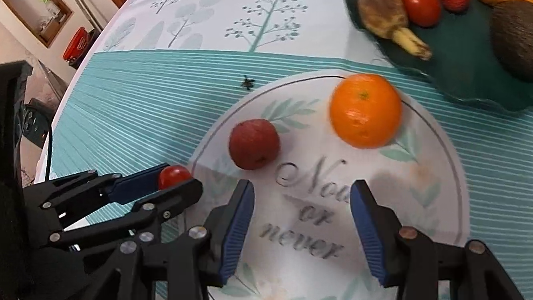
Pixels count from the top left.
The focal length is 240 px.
[request] Teleop here, how wide is the orange at pixel [366, 109] so I can set the jaws? Use cm. Number only.
[reply] 4.3
[request] How far does the orange at pixel [366, 109] lie from the point of view of this shot? Use cm. Number only.
[reply] 13.0
[request] Of the white plate at pixel [301, 293] and the green dish at pixel [464, 67], which sits deeper in the scene?
[reply] green dish
